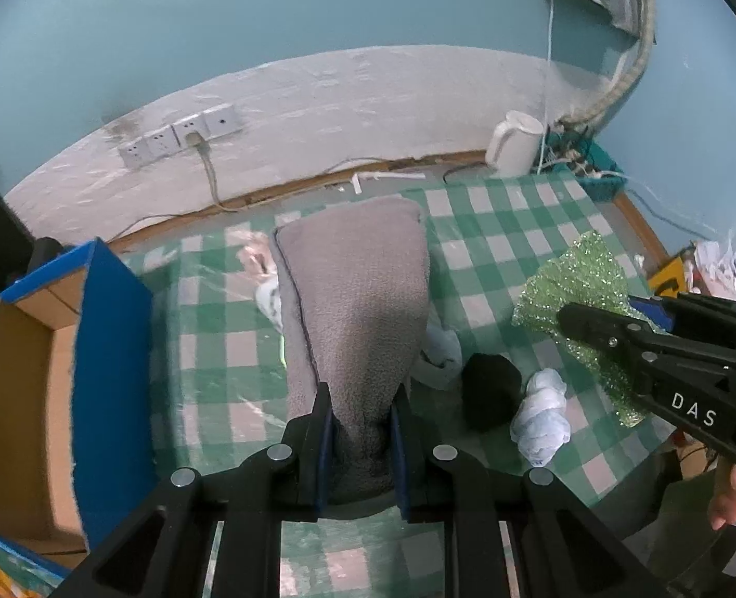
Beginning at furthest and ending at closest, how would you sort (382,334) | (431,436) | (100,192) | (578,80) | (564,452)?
(578,80) → (100,192) → (564,452) → (382,334) → (431,436)

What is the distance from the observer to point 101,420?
0.171 metres

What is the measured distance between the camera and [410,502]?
64 mm

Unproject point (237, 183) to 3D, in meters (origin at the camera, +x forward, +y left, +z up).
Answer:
(0.846, 0.382, 0.345)

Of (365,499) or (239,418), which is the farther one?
(239,418)

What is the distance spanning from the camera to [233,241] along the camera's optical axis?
0.336 m

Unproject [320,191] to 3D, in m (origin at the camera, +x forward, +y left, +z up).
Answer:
(0.928, 0.144, 0.330)

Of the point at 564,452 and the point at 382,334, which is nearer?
the point at 382,334

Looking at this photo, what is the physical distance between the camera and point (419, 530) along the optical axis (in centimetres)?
20.8

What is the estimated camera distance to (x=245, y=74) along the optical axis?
57.7 centimetres

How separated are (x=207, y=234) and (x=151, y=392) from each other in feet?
0.627

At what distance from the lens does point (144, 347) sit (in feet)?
0.905

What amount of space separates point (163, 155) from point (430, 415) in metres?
0.877

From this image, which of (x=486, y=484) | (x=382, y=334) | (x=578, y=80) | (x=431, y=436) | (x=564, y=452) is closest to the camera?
(x=486, y=484)

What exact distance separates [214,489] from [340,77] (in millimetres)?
852

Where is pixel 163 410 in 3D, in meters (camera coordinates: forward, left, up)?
(0.250, 0.198, -0.107)

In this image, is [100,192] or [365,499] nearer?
[365,499]

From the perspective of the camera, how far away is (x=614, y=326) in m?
0.118

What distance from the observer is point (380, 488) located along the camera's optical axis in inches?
3.75

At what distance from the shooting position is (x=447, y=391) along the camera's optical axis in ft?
0.910

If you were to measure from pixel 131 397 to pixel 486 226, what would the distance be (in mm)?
435

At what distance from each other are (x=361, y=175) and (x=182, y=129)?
21.70 inches

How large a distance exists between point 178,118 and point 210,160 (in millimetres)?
166
